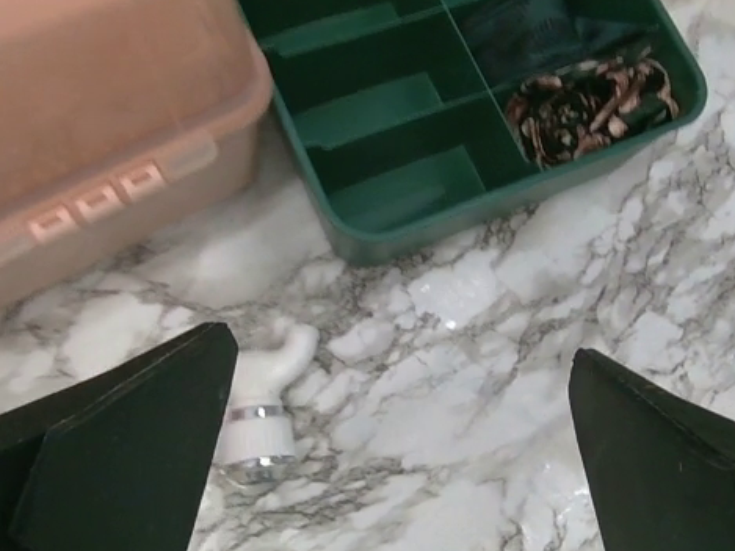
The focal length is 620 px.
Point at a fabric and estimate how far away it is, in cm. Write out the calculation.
Pixel: (566, 115)
Endpoints: (573, 64), (607, 145)
Size in pixels = sqrt((607 - 573)^2 + (145 - 64)^2) = 88 px
Physical size ≈ 5.1 cm
Distance from the camera = focal length * physical size / size in pixels = 620 * 5.1 / 88 = 35.9 cm
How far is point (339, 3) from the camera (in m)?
0.411
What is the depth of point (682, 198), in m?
0.430
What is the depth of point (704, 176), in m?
0.437
